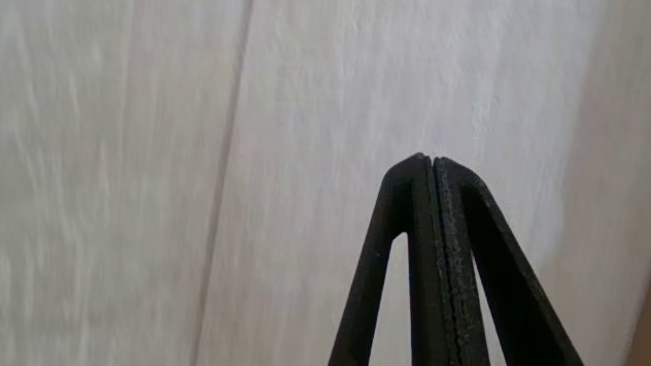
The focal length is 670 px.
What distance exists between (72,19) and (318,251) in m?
0.117

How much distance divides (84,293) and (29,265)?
0.068ft

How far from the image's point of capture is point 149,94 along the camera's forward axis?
23.4cm

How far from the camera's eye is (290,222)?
0.834 feet

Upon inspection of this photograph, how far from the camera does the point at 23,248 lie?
9.38 inches

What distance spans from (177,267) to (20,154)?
2.57 inches

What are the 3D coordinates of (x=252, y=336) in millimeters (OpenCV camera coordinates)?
(-28, 60, 262)

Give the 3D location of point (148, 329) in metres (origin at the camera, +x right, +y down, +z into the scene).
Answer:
(-0.065, 0.055, 0.253)

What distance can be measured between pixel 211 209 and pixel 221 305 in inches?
1.49

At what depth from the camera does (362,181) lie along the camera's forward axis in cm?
26.2

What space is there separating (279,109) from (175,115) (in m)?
0.036

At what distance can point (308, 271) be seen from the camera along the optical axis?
0.854 ft

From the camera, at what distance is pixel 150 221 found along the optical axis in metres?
0.244

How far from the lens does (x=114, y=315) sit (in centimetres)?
25.0

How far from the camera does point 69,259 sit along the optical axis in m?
0.242

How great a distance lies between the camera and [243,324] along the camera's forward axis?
26.0 centimetres

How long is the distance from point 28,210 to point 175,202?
0.049m

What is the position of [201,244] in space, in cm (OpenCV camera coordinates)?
(-4.5, 2.3, 24.9)
